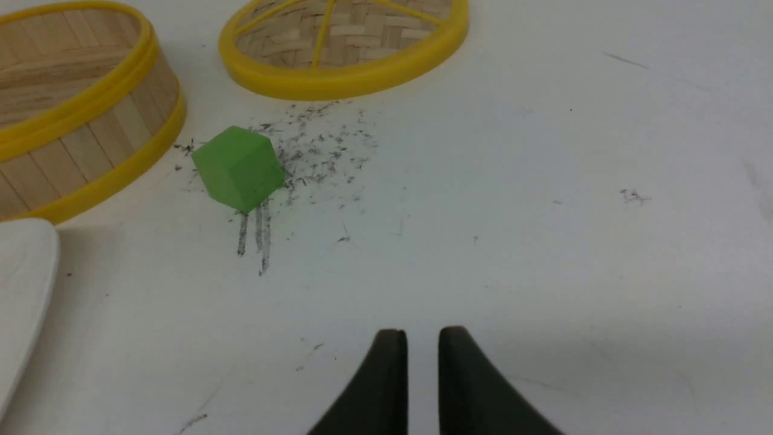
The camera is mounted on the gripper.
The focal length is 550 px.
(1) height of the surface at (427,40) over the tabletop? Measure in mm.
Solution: Approx. 18 millimeters
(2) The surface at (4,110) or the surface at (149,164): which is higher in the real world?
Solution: The surface at (4,110)
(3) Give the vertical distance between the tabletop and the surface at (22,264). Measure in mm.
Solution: Approx. 15 millimeters
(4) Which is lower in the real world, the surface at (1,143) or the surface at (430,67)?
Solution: The surface at (430,67)
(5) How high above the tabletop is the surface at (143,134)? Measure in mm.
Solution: Approx. 22 millimeters
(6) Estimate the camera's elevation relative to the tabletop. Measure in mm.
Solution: Approx. 213 millimeters
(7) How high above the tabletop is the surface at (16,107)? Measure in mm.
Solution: Approx. 28 millimeters
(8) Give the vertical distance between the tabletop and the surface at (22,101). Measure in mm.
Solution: Approx. 27 millimeters
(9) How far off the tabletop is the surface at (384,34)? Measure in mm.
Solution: Approx. 23 millimeters
